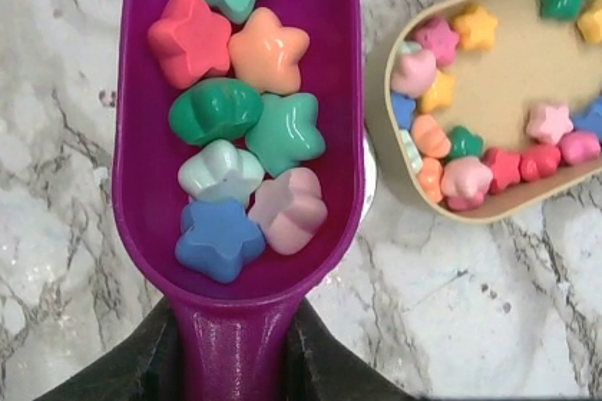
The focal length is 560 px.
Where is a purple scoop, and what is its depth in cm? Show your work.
Position in the image: (234, 324)
Edges: (118, 224), (356, 224)
Apparent span = 356 − 118 = 238 px
Real span ≈ 5.4 cm
Depth = focal length × real span ÷ apparent span = 560 × 5.4 ÷ 238 = 12.7 cm
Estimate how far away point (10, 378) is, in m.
0.275
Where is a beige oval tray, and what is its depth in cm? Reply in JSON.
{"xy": [539, 60], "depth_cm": 29.7}
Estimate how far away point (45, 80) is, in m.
0.262
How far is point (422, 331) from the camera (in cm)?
31.0
